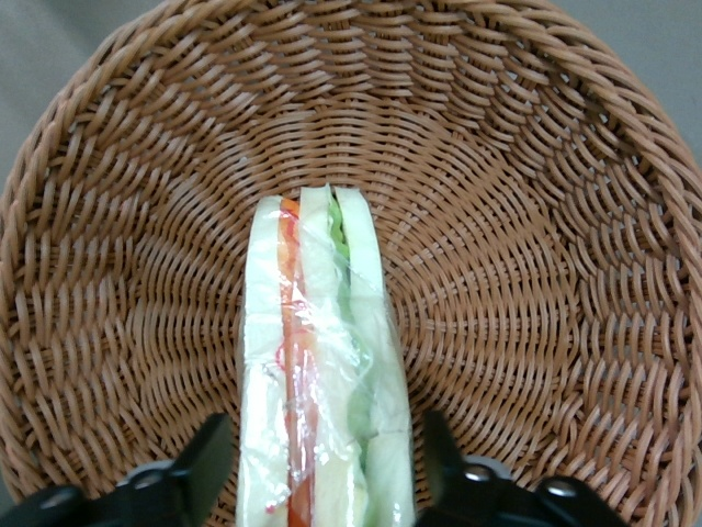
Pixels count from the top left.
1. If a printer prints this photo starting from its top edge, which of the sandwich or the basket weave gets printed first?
the basket weave
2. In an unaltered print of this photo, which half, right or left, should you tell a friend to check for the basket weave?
right
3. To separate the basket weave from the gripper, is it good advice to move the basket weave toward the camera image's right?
yes
